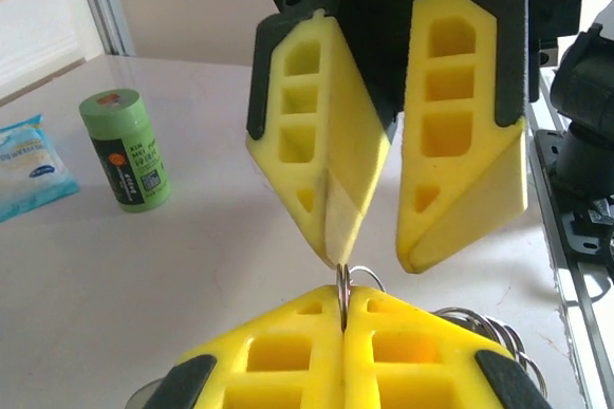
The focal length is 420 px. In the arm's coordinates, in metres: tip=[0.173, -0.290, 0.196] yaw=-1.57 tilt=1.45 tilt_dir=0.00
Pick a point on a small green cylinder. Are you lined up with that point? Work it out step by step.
Small green cylinder: pixel (125, 150)
Going straight down, the gripper lands: below the image
Offset right in the image: about -0.189 m
Offset up in the image: about 0.241 m
Image right, in the arm's axes = (cos(yaw), sin(yaw)) = (cos(-1.57), sin(-1.57)) = (0.001, -1.000)
Image up, in the arm's axes = (-sin(yaw), cos(yaw)) = (1.000, 0.001)
Move = offset right * image right + offset up * image up = -0.189 * (0.001, -1.000) + 0.241 * (1.000, 0.001) = (0.241, 0.189) m
New position = tip + move = (0.173, -0.290) + (0.241, 0.189) = (0.414, -0.101) m
Length of the move = sqrt(0.241^2 + 0.189^2) = 0.306 m
Lined up (within 0.02 m)? 0.306 >= 0.02, so no
